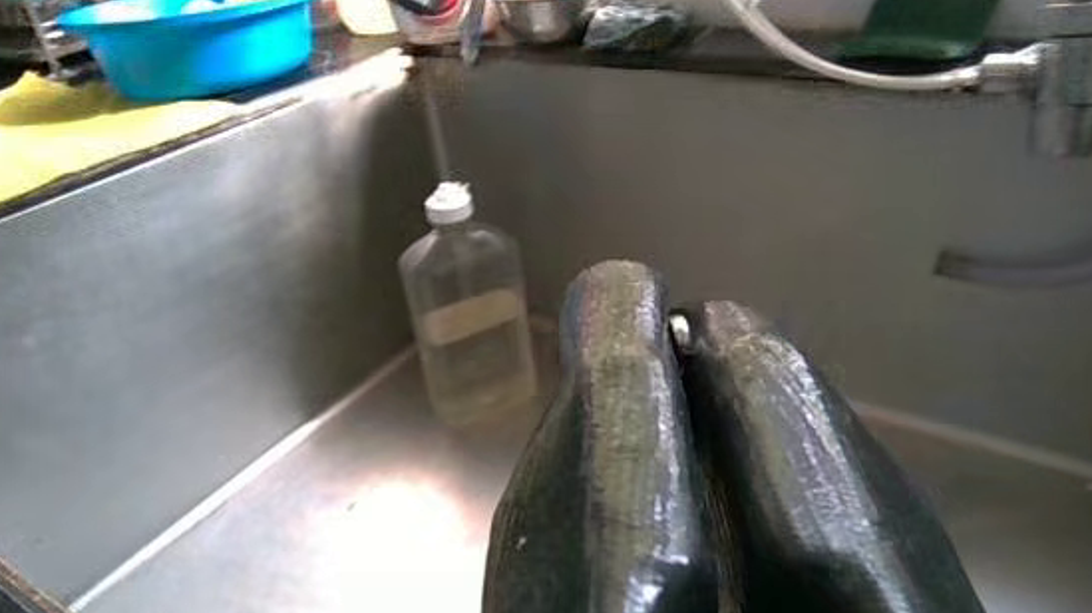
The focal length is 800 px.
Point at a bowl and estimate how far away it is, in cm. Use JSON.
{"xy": [221, 44], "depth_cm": 49.3}
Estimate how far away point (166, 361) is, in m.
0.471
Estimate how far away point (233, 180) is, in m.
0.485
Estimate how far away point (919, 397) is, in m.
0.507
